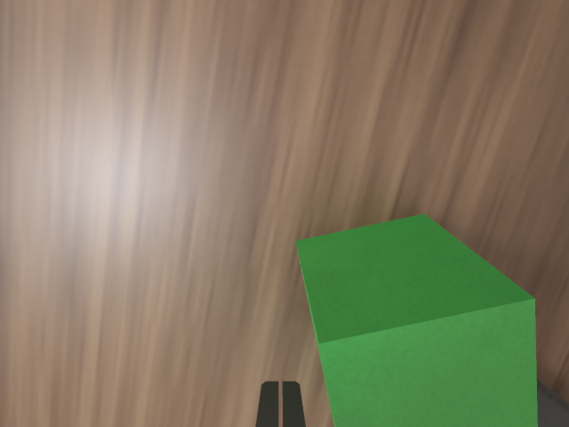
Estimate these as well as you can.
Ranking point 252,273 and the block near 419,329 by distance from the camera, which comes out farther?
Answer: point 252,273
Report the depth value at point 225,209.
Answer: 10.4 centimeters
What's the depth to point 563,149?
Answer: 10.4 centimeters
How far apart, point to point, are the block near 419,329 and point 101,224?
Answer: 7.9 centimeters
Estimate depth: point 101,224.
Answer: 10.3 centimeters
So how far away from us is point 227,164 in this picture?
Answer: 10.0 centimeters
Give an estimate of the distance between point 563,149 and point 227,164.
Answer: 8.5 centimeters
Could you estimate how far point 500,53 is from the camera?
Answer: 9.6 centimeters
